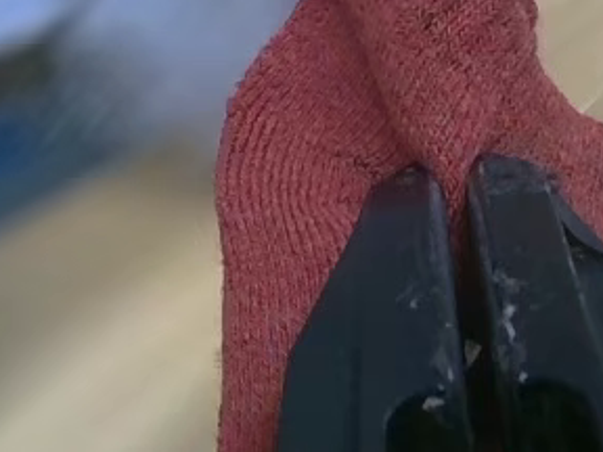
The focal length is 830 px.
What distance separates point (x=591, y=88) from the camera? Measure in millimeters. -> 396 mm
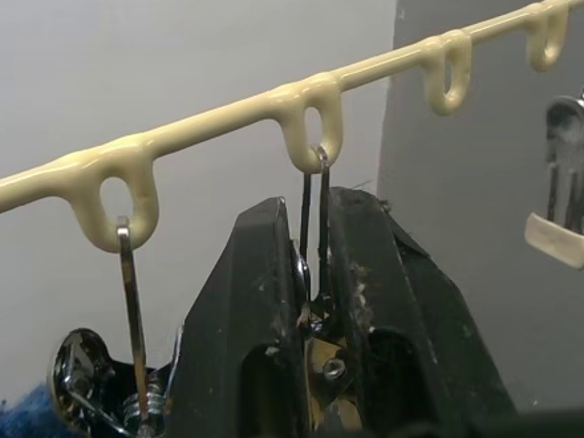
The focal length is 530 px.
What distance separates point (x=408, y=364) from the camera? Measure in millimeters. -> 65 mm
